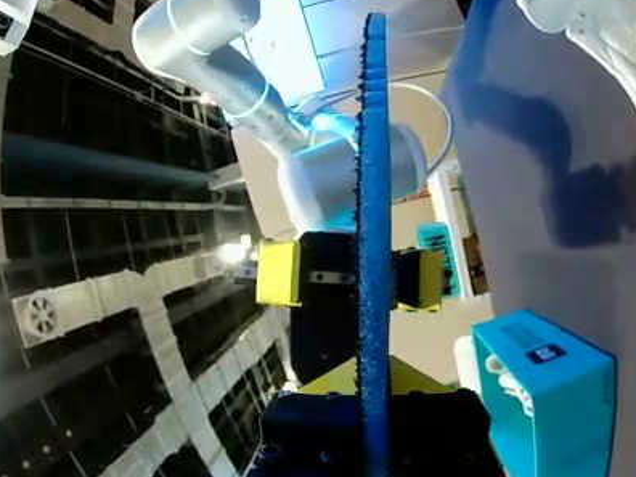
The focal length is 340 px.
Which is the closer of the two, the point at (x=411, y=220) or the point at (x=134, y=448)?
the point at (x=411, y=220)
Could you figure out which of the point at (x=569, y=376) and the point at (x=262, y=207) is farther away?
the point at (x=262, y=207)
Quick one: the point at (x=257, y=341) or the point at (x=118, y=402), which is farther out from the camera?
the point at (x=257, y=341)
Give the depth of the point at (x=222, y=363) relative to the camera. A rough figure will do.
6.2 m
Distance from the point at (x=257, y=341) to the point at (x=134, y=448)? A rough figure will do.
3.8 m
